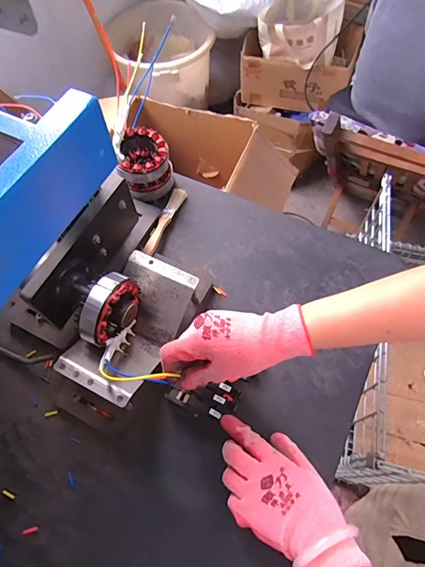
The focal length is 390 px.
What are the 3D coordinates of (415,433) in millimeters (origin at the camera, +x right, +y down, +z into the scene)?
(544, 404, 1051)

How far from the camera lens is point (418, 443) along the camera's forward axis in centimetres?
103.7

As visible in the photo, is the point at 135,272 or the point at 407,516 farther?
the point at 407,516

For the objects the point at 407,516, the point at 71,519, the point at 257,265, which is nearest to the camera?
the point at 71,519

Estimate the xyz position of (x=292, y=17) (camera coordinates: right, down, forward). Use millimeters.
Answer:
(246, -825, 1199)

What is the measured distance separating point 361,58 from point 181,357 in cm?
88.6

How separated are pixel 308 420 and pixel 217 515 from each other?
14.9 centimetres

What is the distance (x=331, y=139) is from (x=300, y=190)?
0.660m

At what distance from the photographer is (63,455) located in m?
0.455

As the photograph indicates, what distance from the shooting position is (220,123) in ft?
3.692

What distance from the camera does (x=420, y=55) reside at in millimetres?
809

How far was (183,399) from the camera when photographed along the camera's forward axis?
448 mm

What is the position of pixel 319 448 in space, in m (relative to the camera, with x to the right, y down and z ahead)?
(0.126, 0.194, 0.458)

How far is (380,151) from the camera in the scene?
864mm

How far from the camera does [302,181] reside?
154.1cm

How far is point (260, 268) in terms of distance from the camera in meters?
0.568

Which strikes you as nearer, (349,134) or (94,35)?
(349,134)

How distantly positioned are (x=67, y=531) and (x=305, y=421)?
0.969ft

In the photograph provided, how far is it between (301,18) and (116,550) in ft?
4.651

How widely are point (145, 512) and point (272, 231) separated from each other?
0.407 metres

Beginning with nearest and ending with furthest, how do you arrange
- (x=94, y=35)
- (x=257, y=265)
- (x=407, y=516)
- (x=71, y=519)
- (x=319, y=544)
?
(x=319, y=544), (x=71, y=519), (x=257, y=265), (x=407, y=516), (x=94, y=35)

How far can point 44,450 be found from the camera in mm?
458

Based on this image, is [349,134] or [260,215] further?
[349,134]
